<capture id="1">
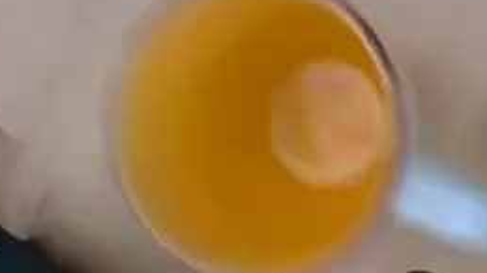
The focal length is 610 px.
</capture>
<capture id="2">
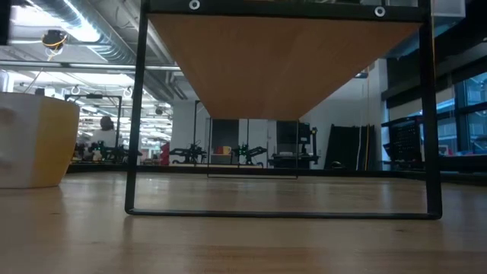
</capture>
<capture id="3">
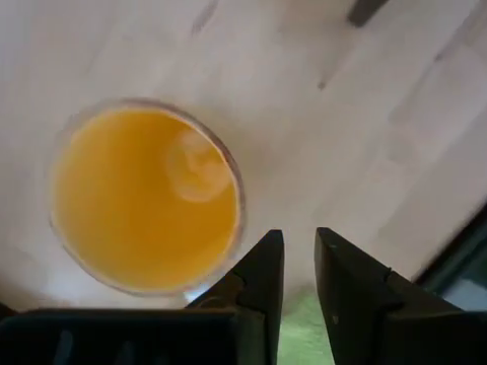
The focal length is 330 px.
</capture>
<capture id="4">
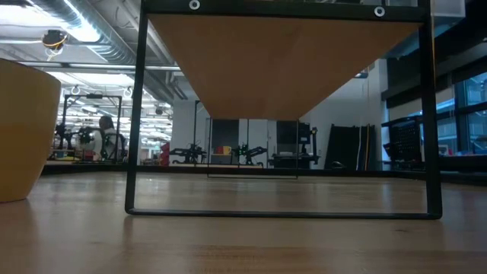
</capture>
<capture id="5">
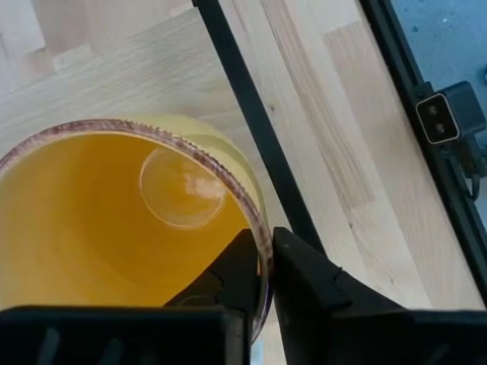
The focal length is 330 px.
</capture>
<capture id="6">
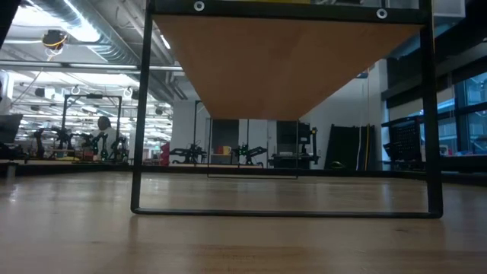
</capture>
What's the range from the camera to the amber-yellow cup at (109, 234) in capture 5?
5.6 inches.

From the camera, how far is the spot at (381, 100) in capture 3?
8.6 inches.

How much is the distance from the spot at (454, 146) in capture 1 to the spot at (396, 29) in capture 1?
2.1 inches.

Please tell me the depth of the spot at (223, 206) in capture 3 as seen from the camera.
9.2 inches.

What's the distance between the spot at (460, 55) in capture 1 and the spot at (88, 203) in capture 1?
7.3 inches.

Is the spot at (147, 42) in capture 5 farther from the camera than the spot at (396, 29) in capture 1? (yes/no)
Yes.

